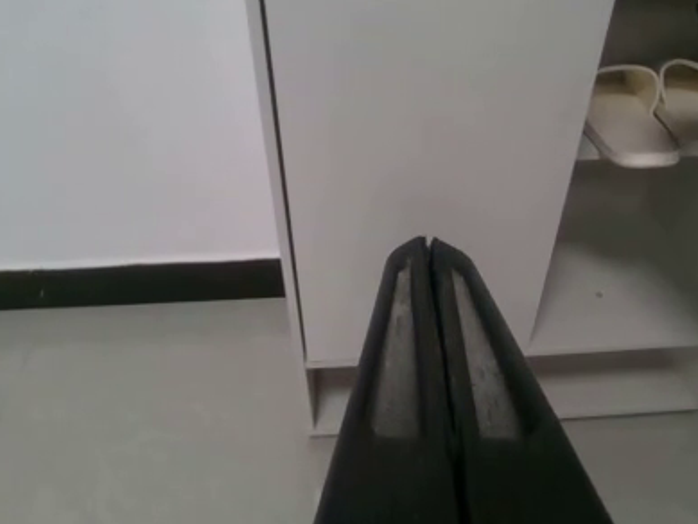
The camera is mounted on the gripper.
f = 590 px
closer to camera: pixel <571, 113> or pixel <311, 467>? Pixel <571, 113>.
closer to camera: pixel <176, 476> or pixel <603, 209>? Pixel <176, 476>.
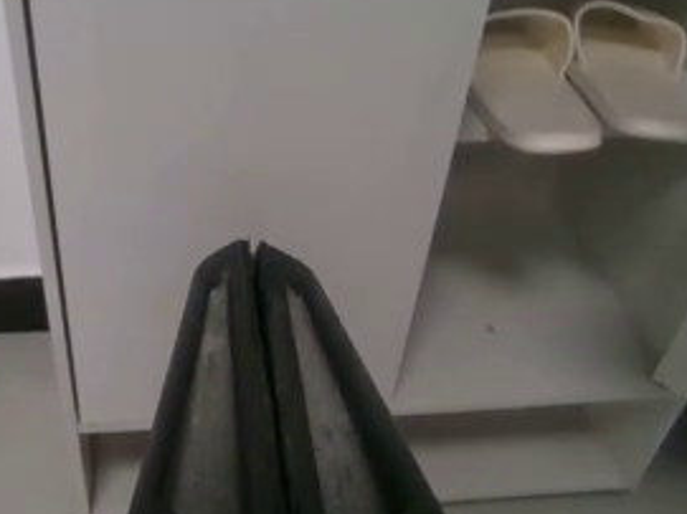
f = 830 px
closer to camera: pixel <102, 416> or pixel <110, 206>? Pixel <110, 206>.
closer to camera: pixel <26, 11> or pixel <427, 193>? Pixel <26, 11>.
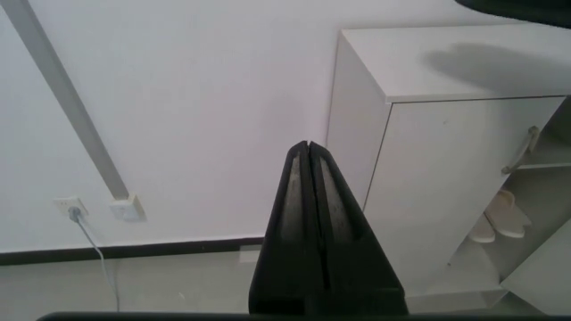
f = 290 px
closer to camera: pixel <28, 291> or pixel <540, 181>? Pixel <540, 181>.
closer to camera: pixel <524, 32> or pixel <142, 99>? Pixel <524, 32>.
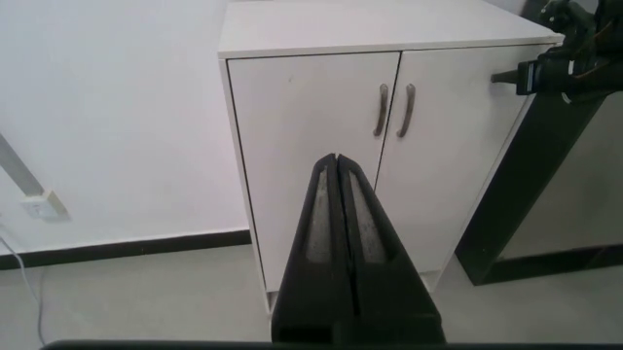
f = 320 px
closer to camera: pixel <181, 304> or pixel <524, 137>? Pixel <524, 137>.
